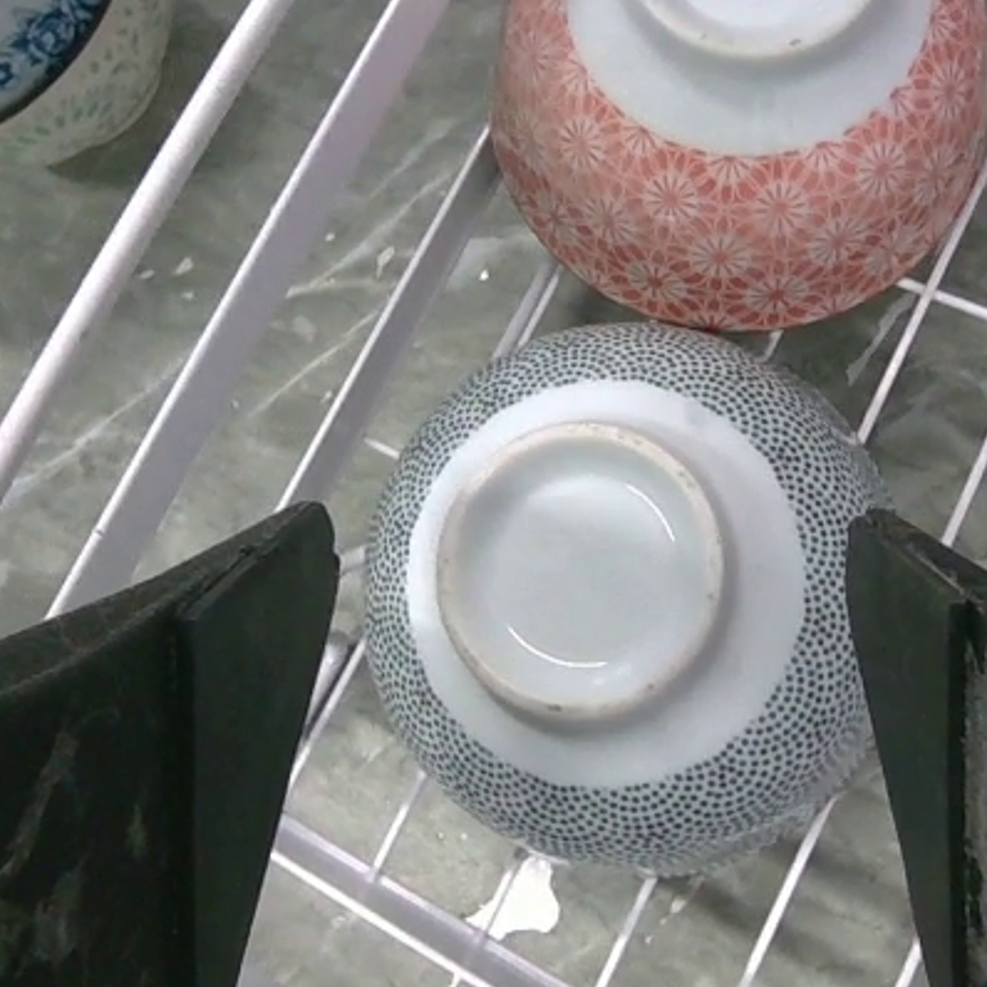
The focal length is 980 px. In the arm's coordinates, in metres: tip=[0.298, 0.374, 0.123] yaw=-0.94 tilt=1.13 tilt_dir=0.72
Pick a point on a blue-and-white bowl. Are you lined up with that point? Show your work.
Blue-and-white bowl: at (611, 653)
Where the gripper would land, going straight down: (620, 528)
Gap right in the picture ≈ -0.001 m
Gap up in the picture ≈ -0.020 m
Picture right, in the arm's axes = (cos(yaw), sin(yaw)) = (cos(-0.94), sin(-0.94)) = (0.590, -0.808)
Picture up, in the arm's axes = (-sin(yaw), cos(yaw)) = (0.808, 0.590)
Move = gap right × picture right + gap up × picture up = -0.001 × (0.590, -0.808) + (-0.020) × (0.808, 0.590) = (-0.017, -0.011) m
New position = tip + move = (0.298, 0.374) + (-0.017, -0.011) = (0.281, 0.363) m
Length of the move = √((-0.017)² + (-0.011)²) = 0.02025 m
Lined up (within 0.02 m)? 0.02025 ≥ 0.02, so no
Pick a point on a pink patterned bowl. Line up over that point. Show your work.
Pink patterned bowl: at (742, 100)
Where the gripper would land, going straight down: (620, 528)
Gap right in the picture ≈ 0.022 m
Gap up in the picture ≈ 0.078 m
Picture right, in the arm's axes = (cos(yaw), sin(yaw)) = (cos(-0.94), sin(-0.94)) = (0.590, -0.808)
Picture up, in the arm's axes = (-sin(yaw), cos(yaw)) = (0.808, 0.590)
Move = gap right × picture right + gap up × picture up = 0.022 × (0.590, -0.808) + 0.078 × (0.808, 0.590) = (0.076, 0.028) m
New position = tip + move = (0.298, 0.374) + (0.076, 0.028) = (0.374, 0.402) m
Length of the move = √(0.076² + 0.028²) = 0.081 m
Lined up before moving (within 0.02 m)? 0.081 ≥ 0.02, so no
